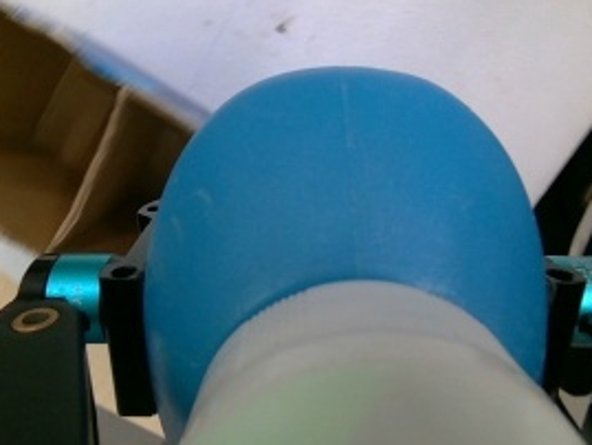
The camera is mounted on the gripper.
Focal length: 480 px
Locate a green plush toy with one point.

green plush toy not found

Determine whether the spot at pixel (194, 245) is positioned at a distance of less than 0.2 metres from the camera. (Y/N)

Y

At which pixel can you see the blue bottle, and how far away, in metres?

(337, 210), 0.082 metres

